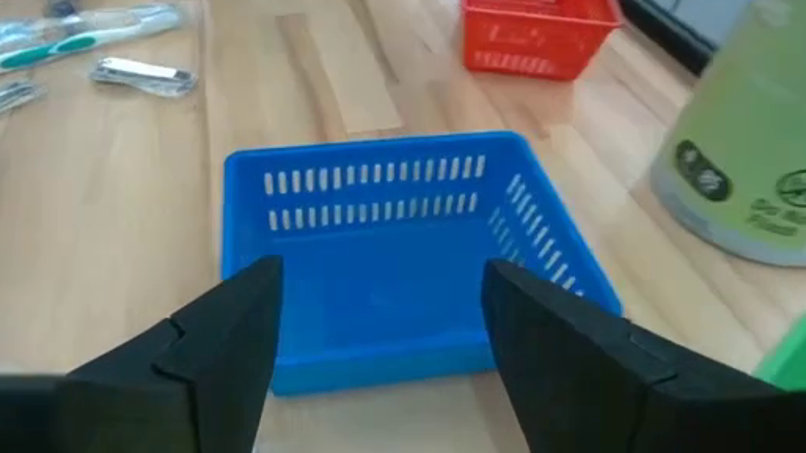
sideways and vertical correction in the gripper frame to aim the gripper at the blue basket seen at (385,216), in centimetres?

Right: 1 centimetre, down: 6 centimetres.

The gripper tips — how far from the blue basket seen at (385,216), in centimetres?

18 centimetres.

